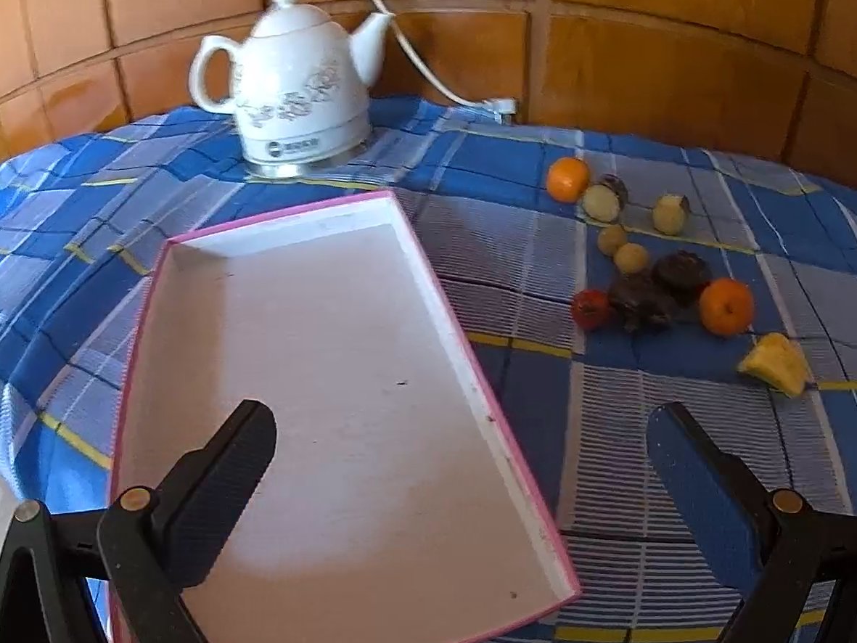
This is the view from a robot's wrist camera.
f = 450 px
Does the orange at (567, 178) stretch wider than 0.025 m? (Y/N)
Y
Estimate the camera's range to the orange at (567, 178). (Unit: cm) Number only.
37.6
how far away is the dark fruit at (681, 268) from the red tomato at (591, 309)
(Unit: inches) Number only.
3.6
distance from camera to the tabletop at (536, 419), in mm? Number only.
219
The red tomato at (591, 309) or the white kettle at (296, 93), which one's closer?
red tomato
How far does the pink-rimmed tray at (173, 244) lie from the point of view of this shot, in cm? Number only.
29.5
